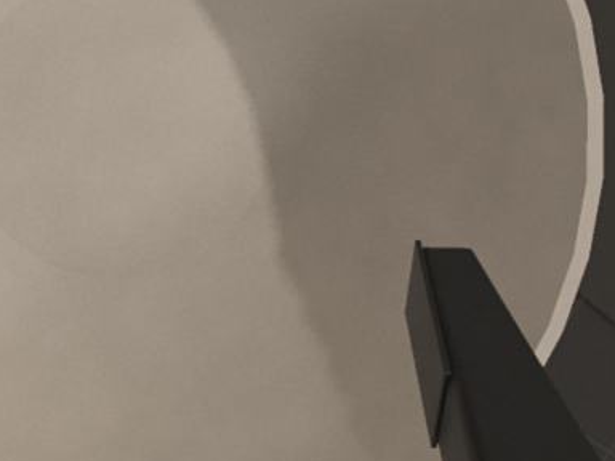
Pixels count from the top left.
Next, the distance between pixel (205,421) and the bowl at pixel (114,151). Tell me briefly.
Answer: Best guess: 6.2cm.
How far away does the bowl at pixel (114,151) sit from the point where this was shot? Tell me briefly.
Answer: The camera is 26.5cm from the bowl at pixel (114,151).
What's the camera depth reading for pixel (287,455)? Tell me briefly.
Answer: It's about 25.6cm away.
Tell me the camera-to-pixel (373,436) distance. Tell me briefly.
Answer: Depth: 25.1cm.
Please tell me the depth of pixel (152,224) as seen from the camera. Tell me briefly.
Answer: The camera is 27.1cm from pixel (152,224).
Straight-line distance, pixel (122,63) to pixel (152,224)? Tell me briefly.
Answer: Approximately 3.7cm.
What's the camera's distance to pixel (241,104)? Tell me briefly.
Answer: Its depth is about 26.9cm.
